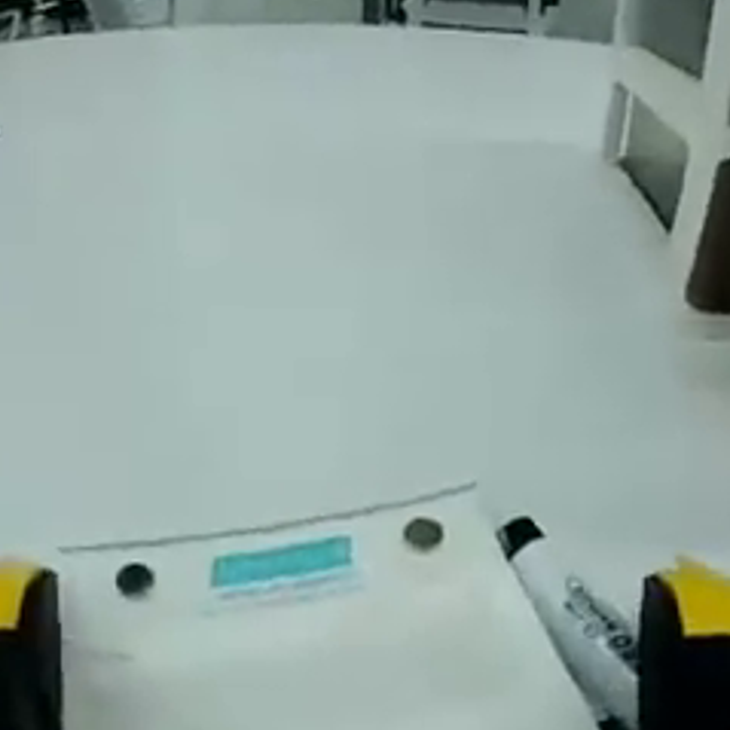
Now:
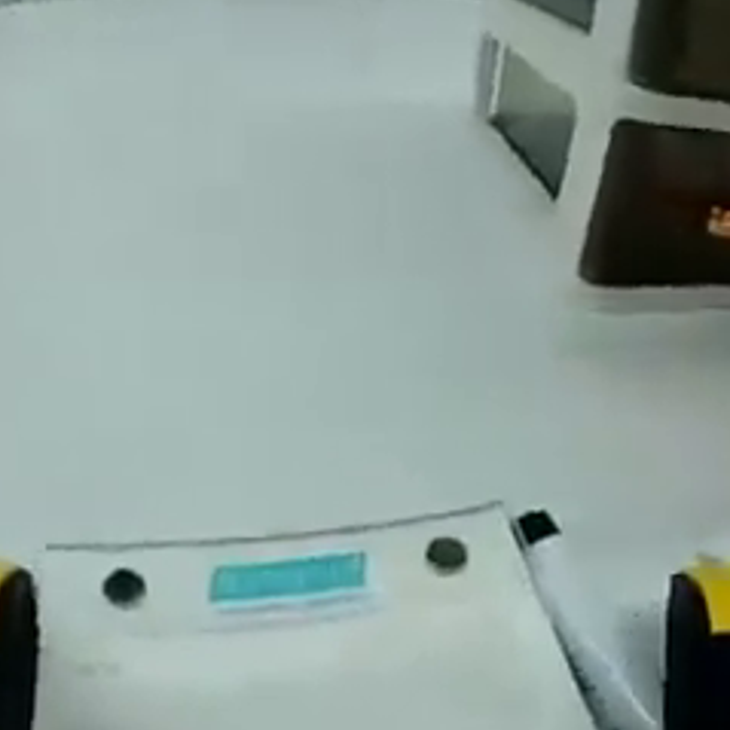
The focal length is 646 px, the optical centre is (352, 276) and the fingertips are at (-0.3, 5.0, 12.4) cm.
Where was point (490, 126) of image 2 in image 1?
[617, 167]
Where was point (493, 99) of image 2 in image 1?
[622, 143]
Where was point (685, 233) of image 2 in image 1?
out of view
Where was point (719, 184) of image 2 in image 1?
out of view
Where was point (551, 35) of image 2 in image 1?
[670, 82]
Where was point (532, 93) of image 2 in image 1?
[654, 137]
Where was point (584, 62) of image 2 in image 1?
[695, 107]
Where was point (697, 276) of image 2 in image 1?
out of view
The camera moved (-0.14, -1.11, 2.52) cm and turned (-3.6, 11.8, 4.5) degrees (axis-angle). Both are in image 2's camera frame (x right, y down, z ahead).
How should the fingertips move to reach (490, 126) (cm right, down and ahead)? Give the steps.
Same point in image 1: (617, 167)
Lens distortion: too large to triangulate
Estimated depth ≈ 33.1 cm
Right of the camera ≈ 7.3 cm
Down from the camera ≈ -8.0 cm
From the fingertips = (right, down, depth) − fingertips = (7.3, -8.0, 33.1) − (-0.3, 5.0, 12.4) = (7.6, -13.0, 20.7) cm
Is that point where the fingertips would close? no
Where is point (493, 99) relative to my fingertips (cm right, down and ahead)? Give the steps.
Same point in image 1: (622, 143)
Lens distortion: too large to triangulate
Estimated depth ≈ 32.0 cm
Right of the camera ≈ 7.3 cm
Down from the camera ≈ -9.2 cm
From the fingertips = (right, down, depth) − fingertips = (7.3, -9.2, 32.0) − (-0.3, 5.0, 12.4) = (7.6, -14.2, 19.6) cm
Is that point where the fingertips would close? no
